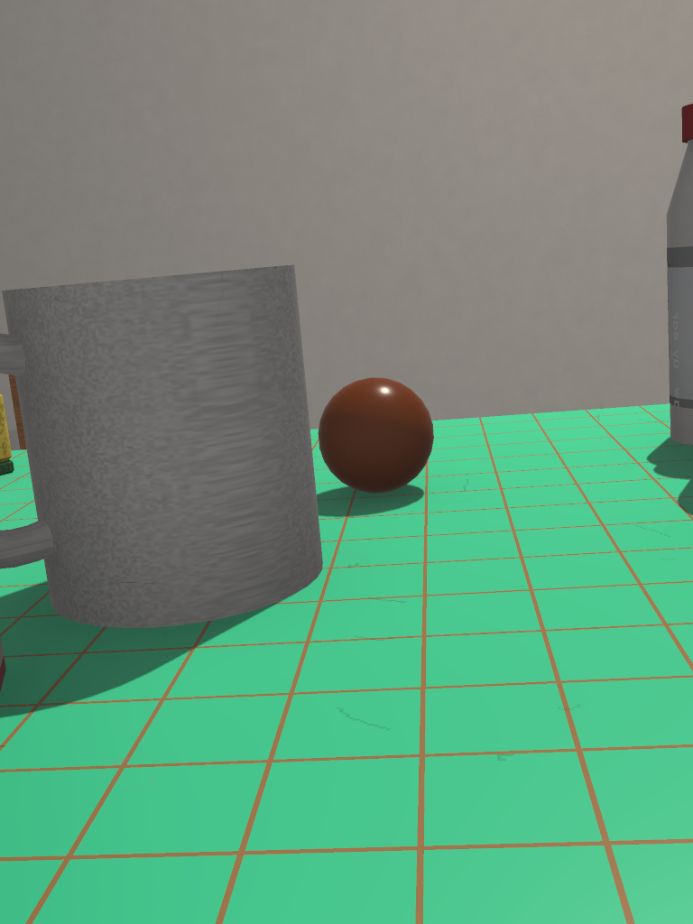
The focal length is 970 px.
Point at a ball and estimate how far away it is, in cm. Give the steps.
Location: (375, 435)
Opposite edges: (376, 377), (376, 493)
Apparent size = 493 - 377 = 116 px
Real size ≈ 4.2 cm
Depth = focal length · real size / apparent size = 970 · 4.2 / 116 = 35.1 cm
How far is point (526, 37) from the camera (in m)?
3.222
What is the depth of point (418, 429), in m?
0.344
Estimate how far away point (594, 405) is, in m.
3.426
